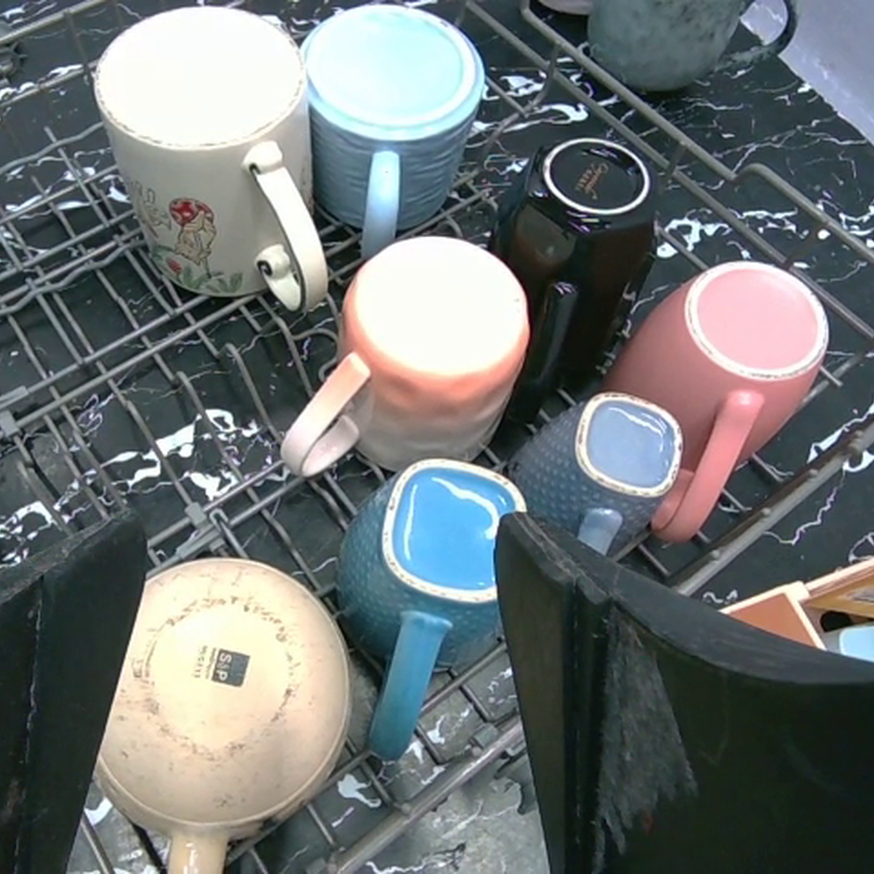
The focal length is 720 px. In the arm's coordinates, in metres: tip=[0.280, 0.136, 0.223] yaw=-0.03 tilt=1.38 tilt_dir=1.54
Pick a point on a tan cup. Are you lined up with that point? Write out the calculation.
Tan cup: pixel (232, 711)
Going straight down, the gripper lands at: (328, 651)
Offset right in the image ≈ -0.030 m
Offset up in the image ≈ -0.022 m
Image right, in the arm's axes = (cos(yaw), sin(yaw)) = (cos(-0.03), sin(-0.03)) = (1.000, -0.030)
Image up, in the arm's axes = (-sin(yaw), cos(yaw)) = (0.030, 1.000)
Move = offset right × image right + offset up × image up = -0.030 × (1.000, -0.030) + (-0.022) × (0.030, 1.000) = (-0.031, -0.021) m
Target = tip + move = (0.280, 0.136) + (-0.031, -0.021) = (0.249, 0.115) m
Length of the move = √((-0.031)² + (-0.021)²) = 0.037 m
Lined up (within 0.02 m)? 0.037 ≥ 0.02, so no
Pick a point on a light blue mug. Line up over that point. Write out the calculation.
Light blue mug: pixel (417, 574)
Going straight down, the gripper lands at: (328, 651)
Offset right in the image ≈ 0.030 m
Offset up in the image ≈ 0.021 m
Image right, in the arm's axes = (cos(yaw), sin(yaw)) = (cos(-0.03), sin(-0.03)) = (1.000, -0.030)
Image up, in the arm's axes = (-sin(yaw), cos(yaw)) = (0.030, 1.000)
Move = offset right × image right + offset up × image up = 0.030 × (1.000, -0.030) + 0.021 × (0.030, 1.000) = (0.031, 0.020) m
Target = tip + move = (0.280, 0.136) + (0.031, 0.020) = (0.311, 0.156) m
Length of the move = √(0.031² + 0.020²) = 0.037 m
Lined up already (within 0.02 m)? 0.037 ≥ 0.02, so no
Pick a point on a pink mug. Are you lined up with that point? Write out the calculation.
Pink mug: pixel (729, 354)
Going straight down, the gripper lands at: (328, 651)
Offset right in the image ≈ 0.161 m
Offset up in the image ≈ 0.110 m
Image right, in the arm's axes = (cos(yaw), sin(yaw)) = (cos(-0.03), sin(-0.03)) = (1.000, -0.030)
Image up, in the arm's axes = (-sin(yaw), cos(yaw)) = (0.030, 1.000)
Move = offset right × image right + offset up × image up = 0.161 × (1.000, -0.030) + 0.110 × (0.030, 1.000) = (0.164, 0.105) m
Target = tip + move = (0.280, 0.136) + (0.164, 0.105) = (0.444, 0.241) m
Length of the move = √(0.164² + 0.105²) = 0.195 m
Lined up (within 0.02 m)? 0.195 ≥ 0.02, so no
